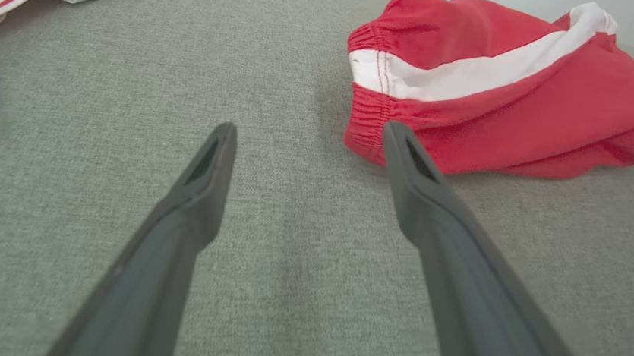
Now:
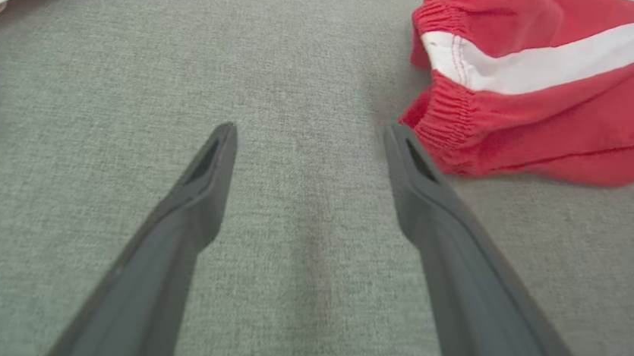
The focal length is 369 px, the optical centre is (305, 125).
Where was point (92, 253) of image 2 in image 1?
[87, 235]
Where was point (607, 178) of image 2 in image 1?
[559, 169]
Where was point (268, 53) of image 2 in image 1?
[249, 59]
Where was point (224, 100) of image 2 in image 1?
[207, 101]
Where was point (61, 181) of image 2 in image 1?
[58, 173]
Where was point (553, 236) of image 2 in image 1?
[507, 221]
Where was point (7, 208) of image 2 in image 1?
[10, 196]
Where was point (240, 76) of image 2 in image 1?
[222, 80]
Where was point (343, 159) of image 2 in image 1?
[316, 153]
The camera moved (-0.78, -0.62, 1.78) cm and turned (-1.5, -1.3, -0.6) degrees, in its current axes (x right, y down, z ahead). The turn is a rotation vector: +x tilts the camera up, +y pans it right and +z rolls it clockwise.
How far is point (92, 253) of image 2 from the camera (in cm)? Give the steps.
In image 1: (87, 235)
Lens distortion: small
Without the rotation = (87, 235) rotated by (1.5, 1.3, 0.6) degrees = (99, 221)
Parallax in y = 221 - 253 = -32 px
Pixels from centre = 221 - 125 = 96 px
Depth = (focal length * move down - pixels from centre * move ahead) / parallax = (369 * (-0.62) - 96 * 1.78) / (-32) = (-228.78 - 170.88) / (-32) = -399.66 / (-32) = 12.5 cm
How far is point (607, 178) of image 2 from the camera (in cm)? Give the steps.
In image 1: (559, 169)
Lens distortion: too large to triangulate
Estimated depth ≈ 19.0 cm
